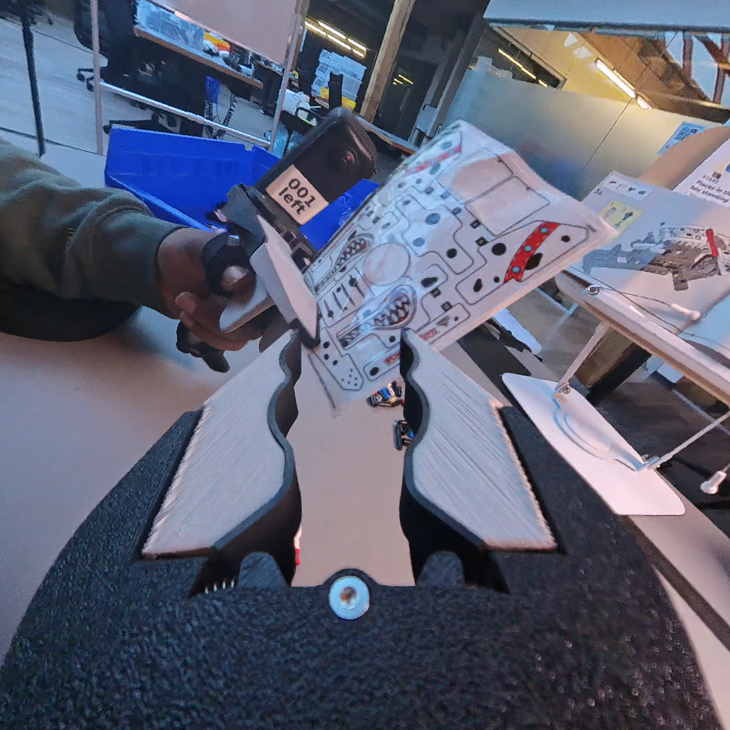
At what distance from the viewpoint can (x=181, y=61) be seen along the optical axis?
94.67 inches

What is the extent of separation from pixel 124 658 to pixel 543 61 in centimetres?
625.9

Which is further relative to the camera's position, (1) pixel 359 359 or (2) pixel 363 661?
(1) pixel 359 359

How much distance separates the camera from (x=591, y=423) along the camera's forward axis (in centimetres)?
50.9

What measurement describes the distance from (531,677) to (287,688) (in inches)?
1.19

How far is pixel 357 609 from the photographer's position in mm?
51

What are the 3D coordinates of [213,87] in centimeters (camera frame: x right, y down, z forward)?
(-118.2, -215.1, 274.5)

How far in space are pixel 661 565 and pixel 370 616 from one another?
442 millimetres

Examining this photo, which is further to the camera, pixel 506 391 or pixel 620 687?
pixel 506 391

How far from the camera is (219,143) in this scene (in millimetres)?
564

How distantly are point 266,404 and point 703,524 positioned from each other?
57.6 cm

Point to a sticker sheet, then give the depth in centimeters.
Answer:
[434,249], 15.3 centimeters

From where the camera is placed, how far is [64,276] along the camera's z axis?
0.273 metres

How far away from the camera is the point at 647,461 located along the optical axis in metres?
0.454

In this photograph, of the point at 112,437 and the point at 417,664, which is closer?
the point at 417,664

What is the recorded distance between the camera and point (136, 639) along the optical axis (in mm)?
46

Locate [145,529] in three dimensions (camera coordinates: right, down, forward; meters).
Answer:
(-0.040, 0.030, 0.063)

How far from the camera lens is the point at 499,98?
16.100ft
